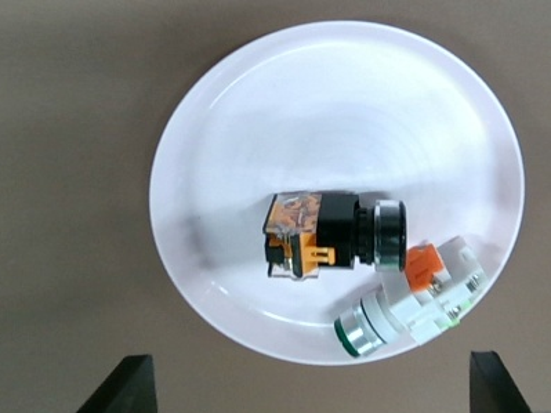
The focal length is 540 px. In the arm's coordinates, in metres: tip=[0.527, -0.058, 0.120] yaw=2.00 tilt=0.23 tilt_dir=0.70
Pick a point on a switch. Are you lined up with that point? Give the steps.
Switch: pixel (323, 235)
Spot straight below the gripper: (308, 235)
Offset right in the picture ~ 0.007 m
Offset up in the picture ~ -0.001 m
Picture right, in the arm's axes = (cos(yaw), sin(yaw)) = (cos(2.00), sin(2.00)) = (-0.416, 0.909)
Picture up, in the arm's axes = (-sin(yaw), cos(yaw)) = (-0.909, -0.416)
Move = offset right * picture right + offset up * picture up = 0.007 * (-0.416, 0.909) + (-0.001) * (-0.909, -0.416) = (-0.002, 0.007) m
Goal = tip + move = (0.527, -0.058) + (-0.002, 0.007) = (0.525, -0.051) m
Distance to move = sqrt((-0.002)**2 + 0.007**2) = 0.007 m
Lined up (within 0.02 m)? 0.007 < 0.02, so yes
